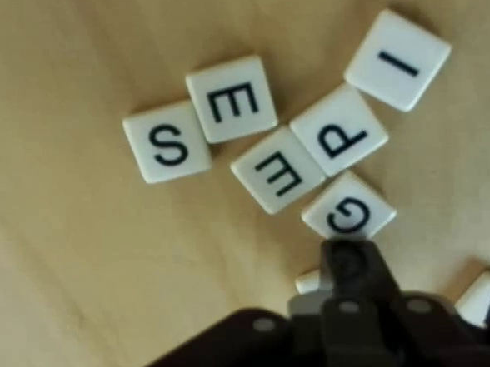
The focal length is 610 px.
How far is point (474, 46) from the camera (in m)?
0.147
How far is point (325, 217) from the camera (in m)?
0.165
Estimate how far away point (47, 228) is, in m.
0.172
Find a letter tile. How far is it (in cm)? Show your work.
Pixel: (298, 156)
Opposite edges: (256, 143), (299, 199)
Span in pixels = sqrt((299 - 256)^2 + (199 - 143)^2) = 71 px
Physical span: about 1.9 cm
Depth = focal length * physical span / span in pixels = 610 * 1.9 / 71 = 16.3 cm
